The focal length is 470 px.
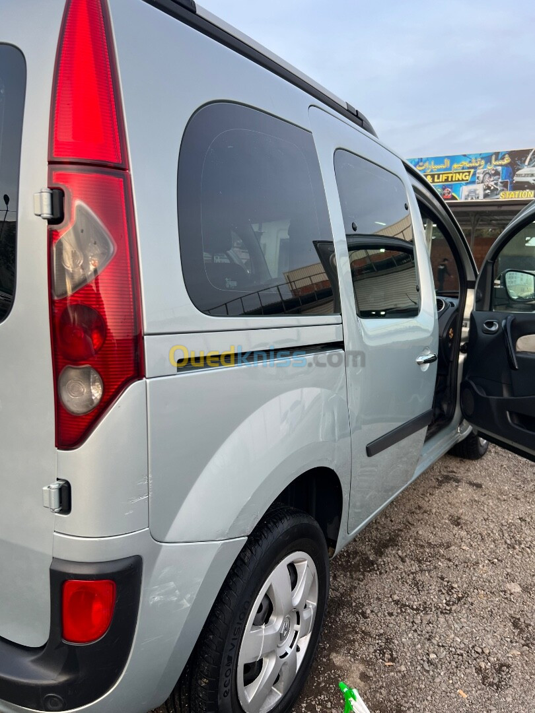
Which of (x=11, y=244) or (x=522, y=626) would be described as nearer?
(x=11, y=244)

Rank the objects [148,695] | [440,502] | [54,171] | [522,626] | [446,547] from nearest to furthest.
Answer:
[54,171]
[148,695]
[522,626]
[446,547]
[440,502]

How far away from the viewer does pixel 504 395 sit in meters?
2.76

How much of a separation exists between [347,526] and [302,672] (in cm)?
55

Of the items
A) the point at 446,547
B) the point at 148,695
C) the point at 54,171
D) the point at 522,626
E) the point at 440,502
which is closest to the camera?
the point at 54,171

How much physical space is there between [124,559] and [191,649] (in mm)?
417

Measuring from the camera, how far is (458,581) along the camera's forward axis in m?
2.45

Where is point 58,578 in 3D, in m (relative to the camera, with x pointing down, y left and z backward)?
(0.50, 0.47, -1.04)

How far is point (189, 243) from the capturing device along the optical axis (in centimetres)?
116

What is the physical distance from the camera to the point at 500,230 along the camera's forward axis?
445 inches

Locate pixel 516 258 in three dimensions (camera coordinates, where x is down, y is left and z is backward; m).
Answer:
(-0.63, -1.61, -3.01)

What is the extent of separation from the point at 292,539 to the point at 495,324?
2.01m

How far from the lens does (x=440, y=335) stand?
3387 mm

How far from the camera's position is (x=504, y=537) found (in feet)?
9.51

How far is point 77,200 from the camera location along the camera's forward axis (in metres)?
0.98

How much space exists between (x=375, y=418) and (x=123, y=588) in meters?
1.25

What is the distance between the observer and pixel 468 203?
9766 mm

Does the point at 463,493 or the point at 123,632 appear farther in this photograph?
the point at 463,493

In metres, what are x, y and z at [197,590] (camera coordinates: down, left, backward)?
(0.60, 0.18, -1.20)

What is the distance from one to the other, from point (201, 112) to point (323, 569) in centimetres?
160

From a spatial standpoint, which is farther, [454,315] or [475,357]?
[454,315]

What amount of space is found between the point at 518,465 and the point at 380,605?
2361 millimetres

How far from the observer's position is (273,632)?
1507 mm
